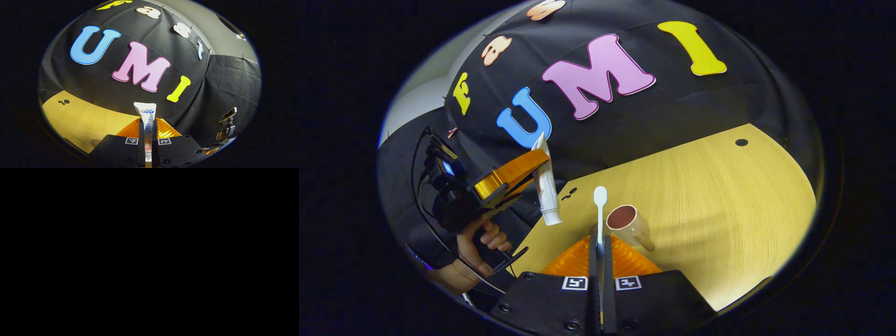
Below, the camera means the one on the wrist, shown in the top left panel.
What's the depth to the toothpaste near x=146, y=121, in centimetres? 11.7 centimetres
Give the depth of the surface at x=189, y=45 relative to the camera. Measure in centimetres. 57.7 centimetres
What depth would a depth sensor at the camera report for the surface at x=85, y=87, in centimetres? 40.7 centimetres
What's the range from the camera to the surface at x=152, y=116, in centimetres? 12.3 centimetres
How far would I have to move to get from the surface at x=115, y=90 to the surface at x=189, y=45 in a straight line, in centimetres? 83.7 centimetres
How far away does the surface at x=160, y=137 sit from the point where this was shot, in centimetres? 7.3 centimetres
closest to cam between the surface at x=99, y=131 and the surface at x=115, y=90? the surface at x=99, y=131
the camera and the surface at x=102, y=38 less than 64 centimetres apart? yes
